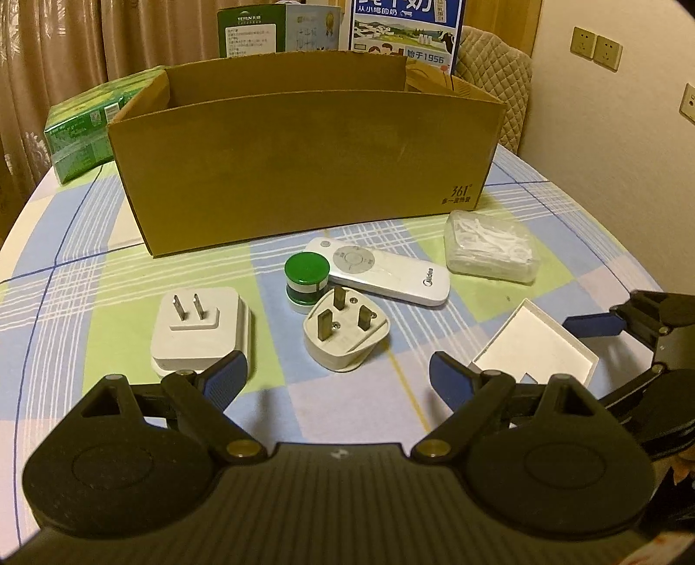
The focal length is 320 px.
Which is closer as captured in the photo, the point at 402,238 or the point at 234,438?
the point at 234,438

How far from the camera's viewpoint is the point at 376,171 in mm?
261

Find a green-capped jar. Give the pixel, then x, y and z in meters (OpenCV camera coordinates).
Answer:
[306,278], at (-0.021, 0.001, 0.209)

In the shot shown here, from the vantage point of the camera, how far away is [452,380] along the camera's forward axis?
115mm

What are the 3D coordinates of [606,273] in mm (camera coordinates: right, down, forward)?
(305, -5, 277)

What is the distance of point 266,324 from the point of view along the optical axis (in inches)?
8.59

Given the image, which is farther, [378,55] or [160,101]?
[378,55]

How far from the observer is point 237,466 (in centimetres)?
5.5

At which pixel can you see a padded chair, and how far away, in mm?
(495, 82), 693 mm

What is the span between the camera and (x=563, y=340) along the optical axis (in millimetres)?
216

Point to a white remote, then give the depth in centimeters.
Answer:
(382, 271), 24.1 centimeters

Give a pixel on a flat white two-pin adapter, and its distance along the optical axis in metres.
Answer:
[200,330], 0.177 metres

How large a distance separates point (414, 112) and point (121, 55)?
1367 millimetres

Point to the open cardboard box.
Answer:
[303, 165]

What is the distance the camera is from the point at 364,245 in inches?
11.16

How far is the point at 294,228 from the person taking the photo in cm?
28.3

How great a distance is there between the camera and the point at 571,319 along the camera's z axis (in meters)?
0.211

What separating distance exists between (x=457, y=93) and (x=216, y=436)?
0.370m

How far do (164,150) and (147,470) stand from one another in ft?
0.692

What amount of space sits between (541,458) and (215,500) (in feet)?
0.207

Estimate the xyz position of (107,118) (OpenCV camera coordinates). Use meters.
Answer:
(-0.337, -0.231, 0.339)

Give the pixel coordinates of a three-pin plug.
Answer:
[345, 332]

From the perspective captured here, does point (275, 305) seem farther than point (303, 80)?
No
